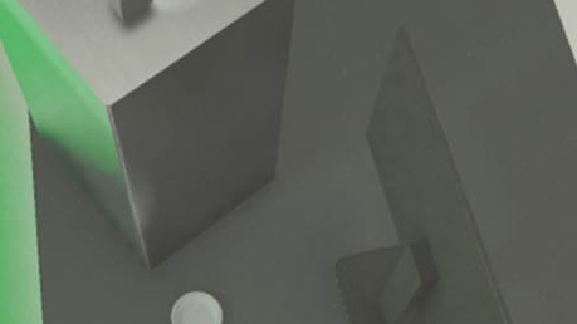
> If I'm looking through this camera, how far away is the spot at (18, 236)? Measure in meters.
2.40
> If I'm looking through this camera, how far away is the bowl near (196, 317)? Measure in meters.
1.48
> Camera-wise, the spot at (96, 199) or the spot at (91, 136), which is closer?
spot at (91, 136)
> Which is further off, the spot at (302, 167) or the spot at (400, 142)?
spot at (302, 167)
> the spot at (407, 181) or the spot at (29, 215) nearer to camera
spot at (407, 181)
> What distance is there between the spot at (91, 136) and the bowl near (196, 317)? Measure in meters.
0.43
